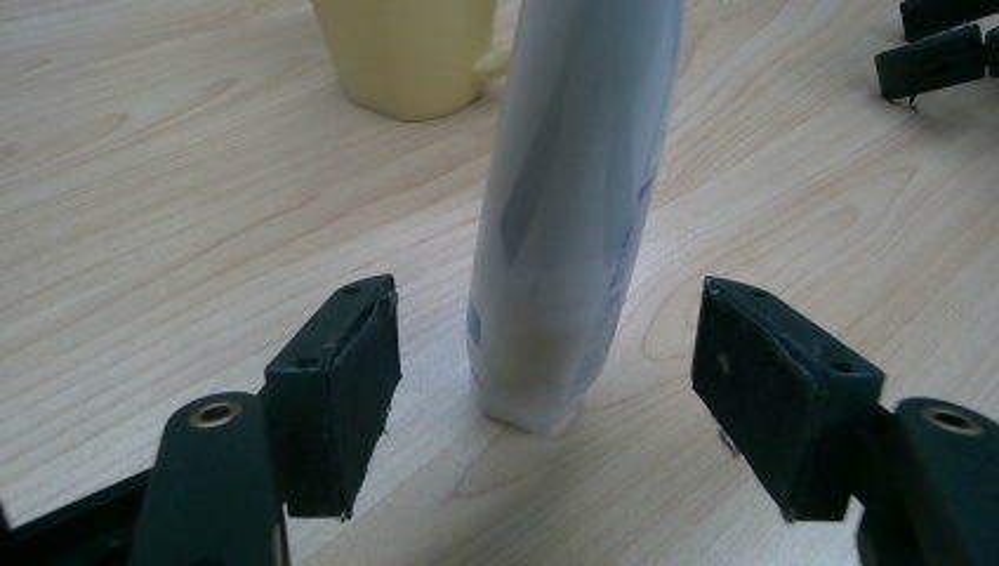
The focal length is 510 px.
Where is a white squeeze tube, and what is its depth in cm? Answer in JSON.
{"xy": [585, 121], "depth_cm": 8.2}
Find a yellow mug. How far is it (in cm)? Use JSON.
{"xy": [413, 55], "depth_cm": 20.3}
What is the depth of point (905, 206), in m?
0.22
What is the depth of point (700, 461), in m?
0.15
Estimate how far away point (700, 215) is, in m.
0.21
